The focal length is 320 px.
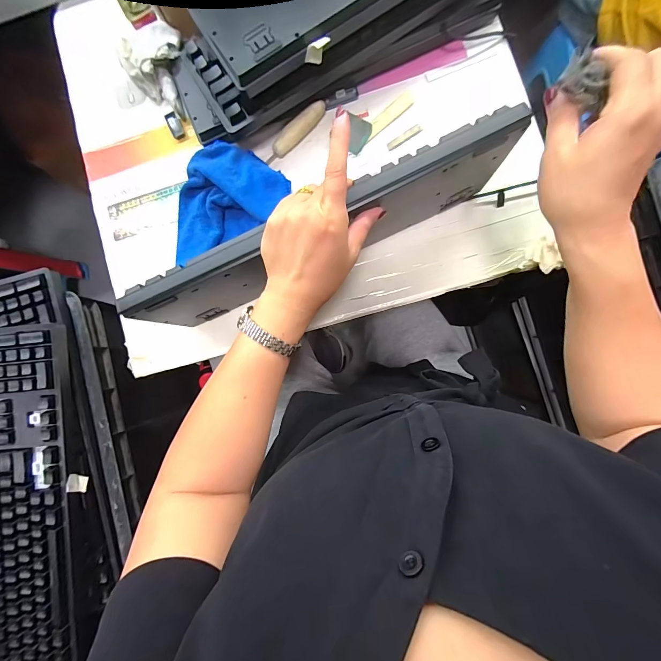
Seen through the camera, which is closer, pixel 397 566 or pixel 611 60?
pixel 397 566

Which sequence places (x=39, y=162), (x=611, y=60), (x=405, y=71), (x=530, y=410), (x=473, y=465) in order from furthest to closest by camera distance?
(x=39, y=162) → (x=530, y=410) → (x=405, y=71) → (x=611, y=60) → (x=473, y=465)

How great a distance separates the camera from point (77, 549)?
39.2 cm

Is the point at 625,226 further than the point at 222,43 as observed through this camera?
No

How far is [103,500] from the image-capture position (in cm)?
41.2

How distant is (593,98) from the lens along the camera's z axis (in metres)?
0.246

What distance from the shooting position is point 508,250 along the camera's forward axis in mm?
421

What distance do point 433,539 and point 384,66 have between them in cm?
54.1

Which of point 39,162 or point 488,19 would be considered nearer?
point 488,19

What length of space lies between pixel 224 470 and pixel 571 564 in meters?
0.242

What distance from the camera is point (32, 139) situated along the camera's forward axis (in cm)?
97.1

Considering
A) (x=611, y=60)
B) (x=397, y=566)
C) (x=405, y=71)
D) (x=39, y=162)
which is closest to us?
(x=397, y=566)

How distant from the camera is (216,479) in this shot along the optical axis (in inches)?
10.73

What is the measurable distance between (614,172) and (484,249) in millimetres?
190

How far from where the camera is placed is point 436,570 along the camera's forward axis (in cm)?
14.8

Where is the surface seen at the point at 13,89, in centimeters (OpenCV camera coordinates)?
(-91.1, -69.2, 90.6)

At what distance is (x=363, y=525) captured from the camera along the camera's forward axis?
0.583 feet

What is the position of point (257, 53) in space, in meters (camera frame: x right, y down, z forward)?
(-0.081, -0.308, 0.350)

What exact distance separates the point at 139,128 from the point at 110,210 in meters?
0.131

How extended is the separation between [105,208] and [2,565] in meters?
0.484

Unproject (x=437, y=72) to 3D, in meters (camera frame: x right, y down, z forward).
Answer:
(0.149, -0.360, 0.440)

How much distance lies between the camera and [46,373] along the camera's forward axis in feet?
1.297

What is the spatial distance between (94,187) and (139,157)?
8.1cm
